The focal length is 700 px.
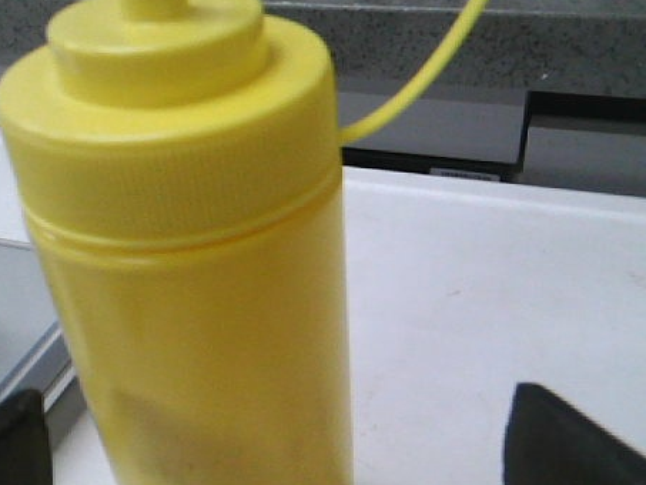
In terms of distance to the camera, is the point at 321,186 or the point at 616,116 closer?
the point at 321,186

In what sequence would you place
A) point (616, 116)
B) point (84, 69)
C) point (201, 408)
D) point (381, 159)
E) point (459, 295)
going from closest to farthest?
point (84, 69) < point (201, 408) < point (459, 295) < point (616, 116) < point (381, 159)

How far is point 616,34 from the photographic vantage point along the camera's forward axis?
0.330 m

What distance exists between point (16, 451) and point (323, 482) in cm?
8.9

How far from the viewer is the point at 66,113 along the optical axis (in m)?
0.109

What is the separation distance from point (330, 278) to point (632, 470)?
0.069m

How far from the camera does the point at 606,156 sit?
38.2 cm

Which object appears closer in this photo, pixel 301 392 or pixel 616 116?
pixel 301 392

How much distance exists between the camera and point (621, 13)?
1.077ft

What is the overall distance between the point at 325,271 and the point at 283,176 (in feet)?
0.101

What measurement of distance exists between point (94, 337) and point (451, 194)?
0.948ft

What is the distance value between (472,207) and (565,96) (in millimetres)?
74

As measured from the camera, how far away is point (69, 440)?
261 millimetres

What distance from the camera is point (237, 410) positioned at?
139 millimetres

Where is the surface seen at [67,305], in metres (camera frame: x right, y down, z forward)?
(-0.047, 0.012, 0.126)

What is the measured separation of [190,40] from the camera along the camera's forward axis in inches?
4.24

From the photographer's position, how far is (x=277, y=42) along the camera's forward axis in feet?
0.412

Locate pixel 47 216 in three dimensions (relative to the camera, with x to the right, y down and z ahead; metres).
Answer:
(-0.046, -0.004, 0.114)

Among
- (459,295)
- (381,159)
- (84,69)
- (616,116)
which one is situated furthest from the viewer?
(381,159)

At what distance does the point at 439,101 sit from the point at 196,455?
291 millimetres

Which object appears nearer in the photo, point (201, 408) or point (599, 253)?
point (201, 408)

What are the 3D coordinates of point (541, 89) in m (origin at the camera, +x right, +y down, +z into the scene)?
(0.106, -0.075, 0.354)

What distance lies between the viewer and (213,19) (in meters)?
0.113
